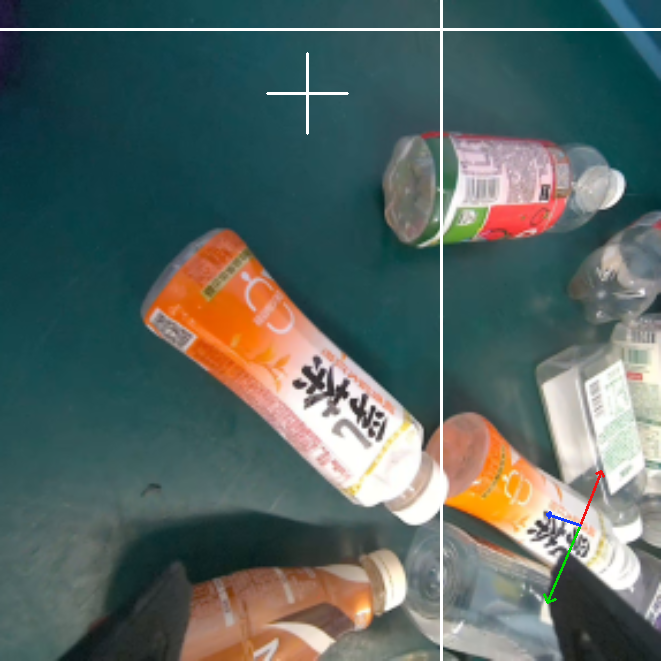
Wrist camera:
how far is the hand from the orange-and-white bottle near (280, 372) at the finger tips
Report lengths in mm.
100

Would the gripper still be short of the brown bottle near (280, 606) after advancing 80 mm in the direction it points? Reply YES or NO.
NO

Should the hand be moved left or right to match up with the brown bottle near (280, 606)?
left

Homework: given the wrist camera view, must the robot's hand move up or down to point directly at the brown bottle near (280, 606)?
down

